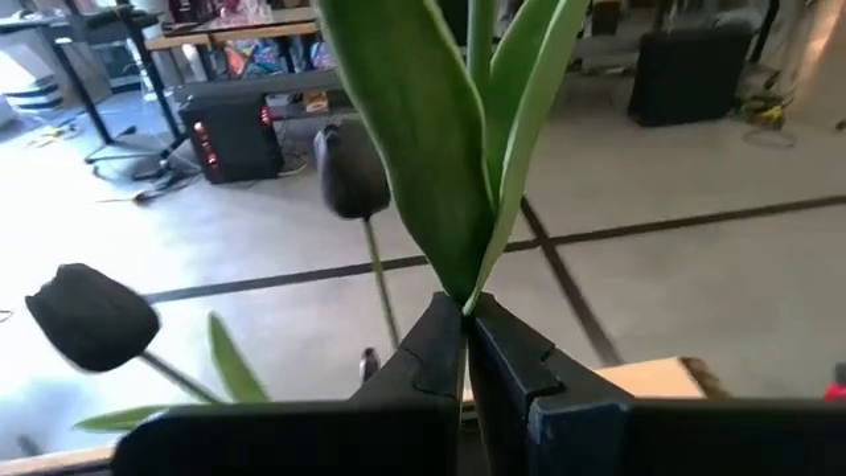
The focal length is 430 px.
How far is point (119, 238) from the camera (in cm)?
237.1
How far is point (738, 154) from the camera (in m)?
2.586
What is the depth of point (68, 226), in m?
2.514
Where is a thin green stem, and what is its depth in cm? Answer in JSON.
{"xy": [175, 376], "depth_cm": 18.4}
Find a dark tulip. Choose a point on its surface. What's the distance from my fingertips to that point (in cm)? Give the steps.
Where the fingertips would meet: pixel (473, 311), depth ≈ 10.9 cm
Dark tulip: pixel (95, 317), depth ≈ 16.0 cm
Forward = object depth - fingertip depth = 16.0 - 10.9 = 5.1 cm
Right of the fingertips ≈ -13.7 cm
Down from the fingertips ≈ 1.1 cm
Straight-line distance = √(forward² + right² + down²) = √(5.1² + (-13.7)² + 1.1²) = 14.7 cm
